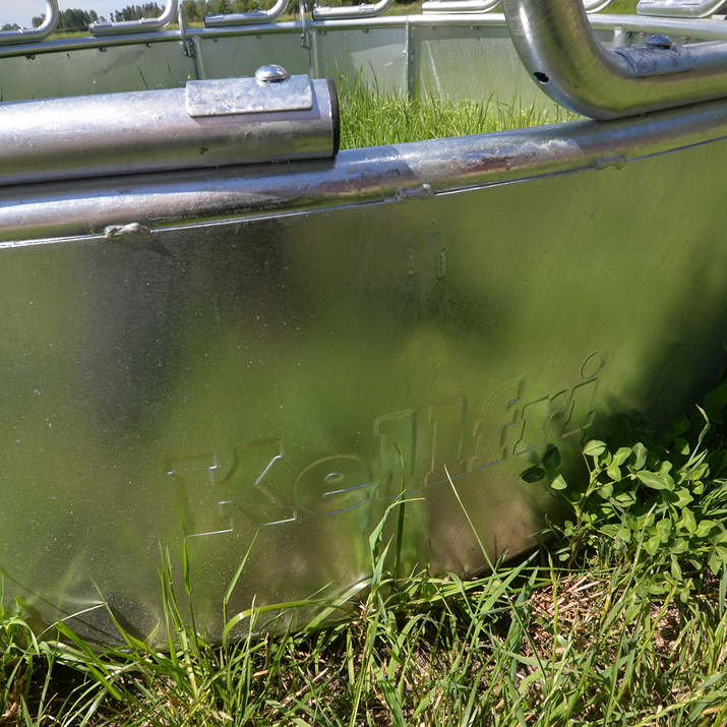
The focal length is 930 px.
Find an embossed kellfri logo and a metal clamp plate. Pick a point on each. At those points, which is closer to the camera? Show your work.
Embossed kellfri logo: at (378, 478), depth ≈ 96.7 cm
Metal clamp plate: at (248, 96), depth ≈ 79.3 cm
Depths: 79.3 < 96.7
Closer: metal clamp plate
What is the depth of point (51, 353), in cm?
82.3
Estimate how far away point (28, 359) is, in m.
0.822
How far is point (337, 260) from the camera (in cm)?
84.3
